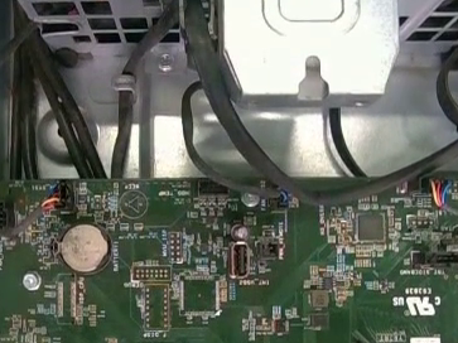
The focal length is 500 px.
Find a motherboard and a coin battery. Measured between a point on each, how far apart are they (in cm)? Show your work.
Motherboard: at (290, 307), depth ≈ 21.4 cm
Coin battery: at (85, 249), depth ≈ 21.0 cm
Offset across the image ≈ 9.0 cm
Depth offset = 21.4 − 21.0 = 0.4 cm
Total distance = √(offset across the image² + depth offset²) = √(9.0² + 0.4²) = 9.0 cm
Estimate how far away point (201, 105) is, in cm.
23.2
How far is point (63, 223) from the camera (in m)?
0.22
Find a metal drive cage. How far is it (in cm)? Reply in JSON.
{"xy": [309, 3], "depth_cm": 13.6}
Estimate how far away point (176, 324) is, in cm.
21.4
